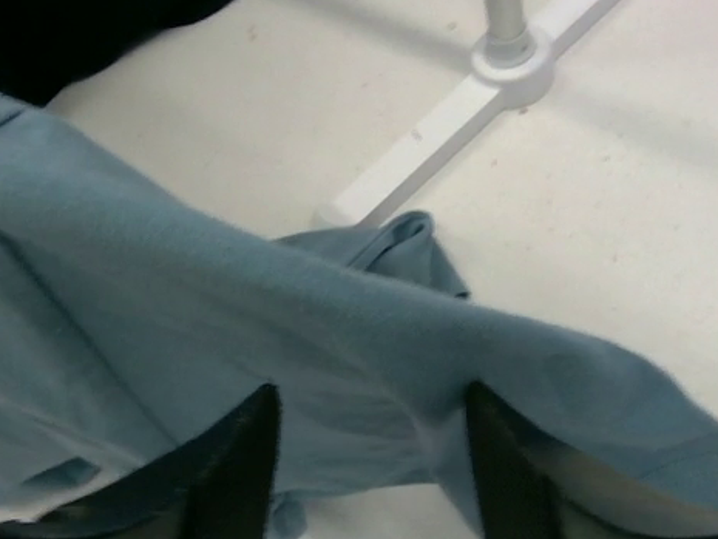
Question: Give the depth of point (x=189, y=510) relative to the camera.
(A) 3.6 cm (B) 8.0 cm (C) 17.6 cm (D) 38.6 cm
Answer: B

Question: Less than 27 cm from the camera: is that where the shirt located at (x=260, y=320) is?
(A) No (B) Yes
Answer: B

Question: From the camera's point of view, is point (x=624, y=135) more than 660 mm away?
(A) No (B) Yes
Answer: A

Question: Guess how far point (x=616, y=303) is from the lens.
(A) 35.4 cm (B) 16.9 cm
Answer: A

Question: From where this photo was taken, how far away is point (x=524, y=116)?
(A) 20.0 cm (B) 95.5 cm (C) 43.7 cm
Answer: C

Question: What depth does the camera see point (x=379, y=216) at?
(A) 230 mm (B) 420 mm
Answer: B

